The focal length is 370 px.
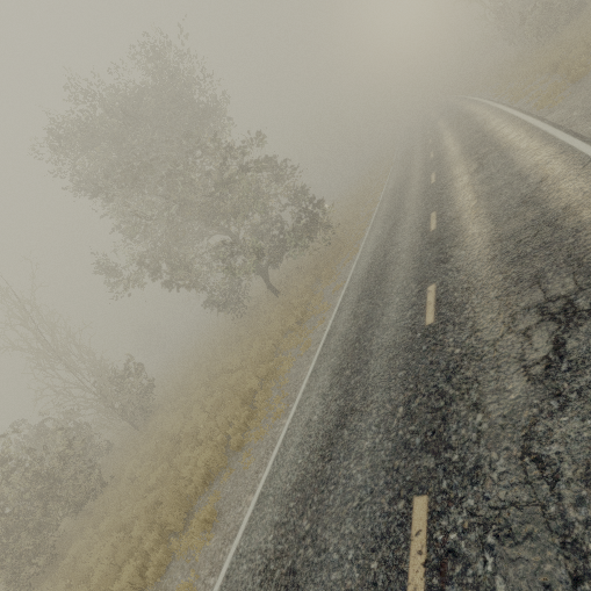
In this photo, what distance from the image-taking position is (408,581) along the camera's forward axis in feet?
11.9

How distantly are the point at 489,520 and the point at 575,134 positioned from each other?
33.3ft

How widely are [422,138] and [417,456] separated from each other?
102 feet

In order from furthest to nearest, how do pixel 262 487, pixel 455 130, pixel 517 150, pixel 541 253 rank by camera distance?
pixel 455 130, pixel 517 150, pixel 262 487, pixel 541 253

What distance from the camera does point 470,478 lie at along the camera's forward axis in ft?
13.2

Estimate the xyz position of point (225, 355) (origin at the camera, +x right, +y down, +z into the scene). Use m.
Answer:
(-3.77, 3.22, 19.67)

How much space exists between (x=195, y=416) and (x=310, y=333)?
5576mm

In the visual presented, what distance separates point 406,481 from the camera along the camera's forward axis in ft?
15.0

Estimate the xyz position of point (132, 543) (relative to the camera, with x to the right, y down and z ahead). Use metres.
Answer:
(-3.97, 6.05, 8.82)

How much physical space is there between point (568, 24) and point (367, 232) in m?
17.9

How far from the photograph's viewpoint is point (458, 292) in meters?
7.28

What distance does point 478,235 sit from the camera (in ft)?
28.4

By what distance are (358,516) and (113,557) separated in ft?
26.8

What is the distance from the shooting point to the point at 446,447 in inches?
180

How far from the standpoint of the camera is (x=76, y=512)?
1423 cm

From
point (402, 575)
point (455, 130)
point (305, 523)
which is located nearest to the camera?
point (402, 575)

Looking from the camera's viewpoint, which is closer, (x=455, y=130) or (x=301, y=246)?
(x=301, y=246)

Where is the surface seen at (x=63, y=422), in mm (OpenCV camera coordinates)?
(-12166, 6611, 18700)

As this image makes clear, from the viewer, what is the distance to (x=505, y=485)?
12.2ft

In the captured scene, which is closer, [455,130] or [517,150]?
[517,150]

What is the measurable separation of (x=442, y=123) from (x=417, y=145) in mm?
2238

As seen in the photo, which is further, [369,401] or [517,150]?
[517,150]
